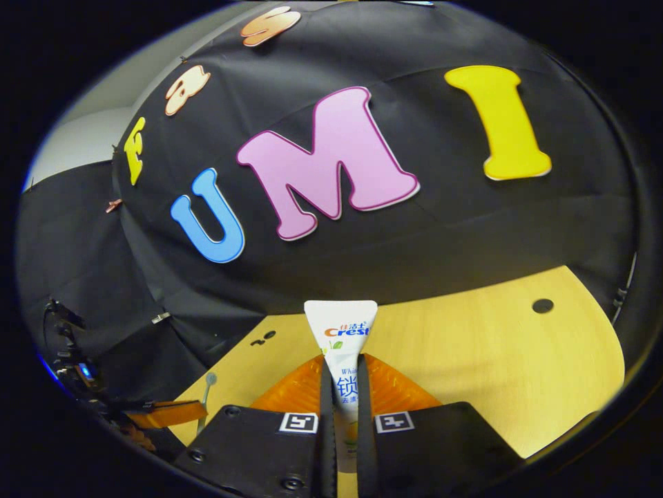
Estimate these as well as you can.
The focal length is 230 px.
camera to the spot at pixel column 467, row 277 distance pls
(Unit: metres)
0.483 m

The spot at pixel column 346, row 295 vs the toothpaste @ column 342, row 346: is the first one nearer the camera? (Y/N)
N

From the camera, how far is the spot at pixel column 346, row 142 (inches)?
16.1 in

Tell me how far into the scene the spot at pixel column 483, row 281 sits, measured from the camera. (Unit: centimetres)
47.3 cm

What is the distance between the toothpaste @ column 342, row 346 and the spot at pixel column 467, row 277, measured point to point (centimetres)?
49.3 cm

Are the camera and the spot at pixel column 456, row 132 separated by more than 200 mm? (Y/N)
Y

